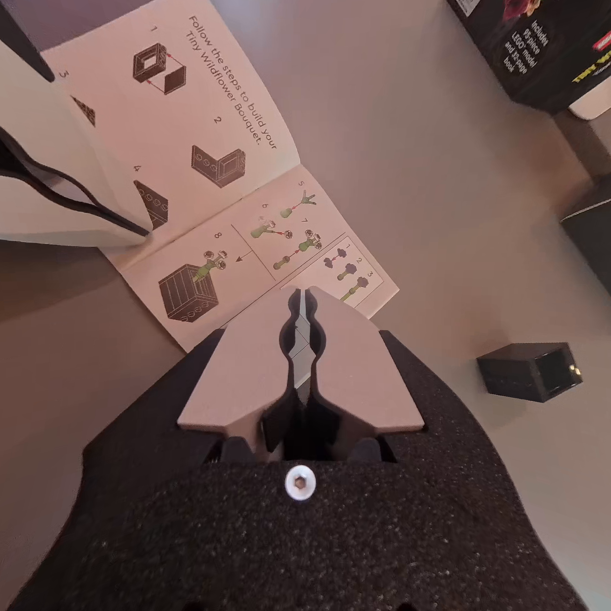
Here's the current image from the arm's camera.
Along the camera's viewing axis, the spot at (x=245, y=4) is 17.0 cm out.
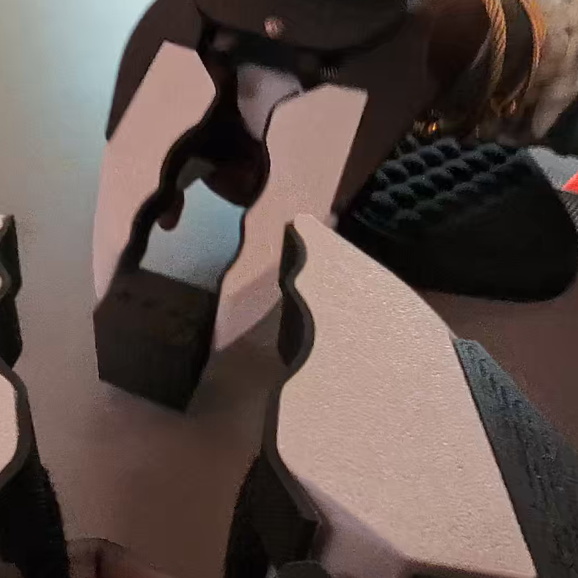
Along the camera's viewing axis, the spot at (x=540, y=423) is 8.7 cm out.
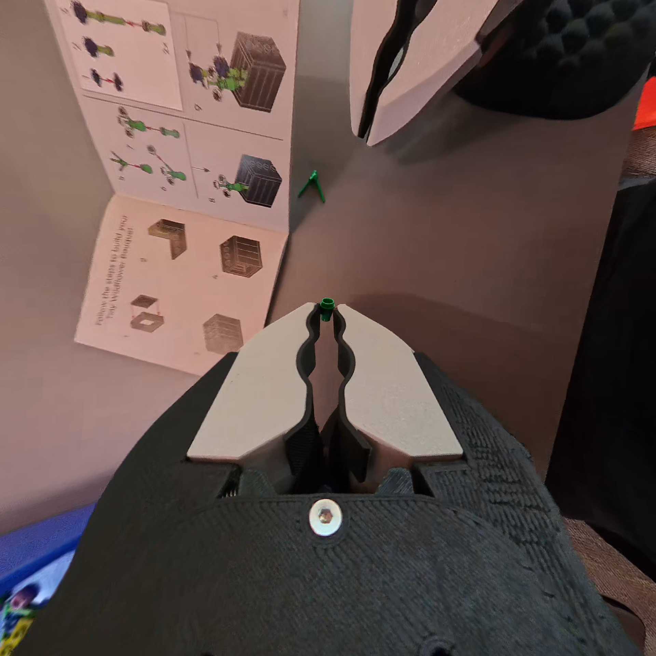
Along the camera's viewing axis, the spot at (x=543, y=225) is 17.2 cm out.
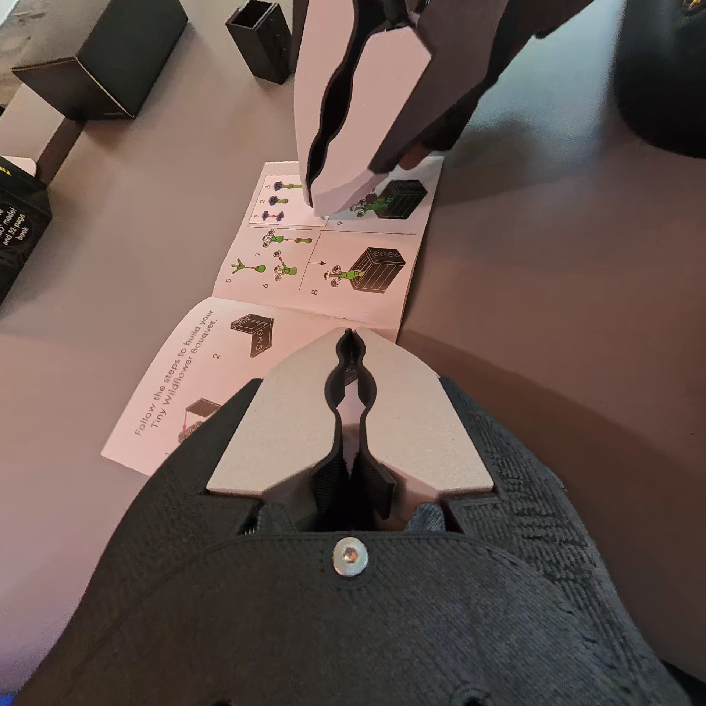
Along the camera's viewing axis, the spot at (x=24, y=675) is 15.4 cm out.
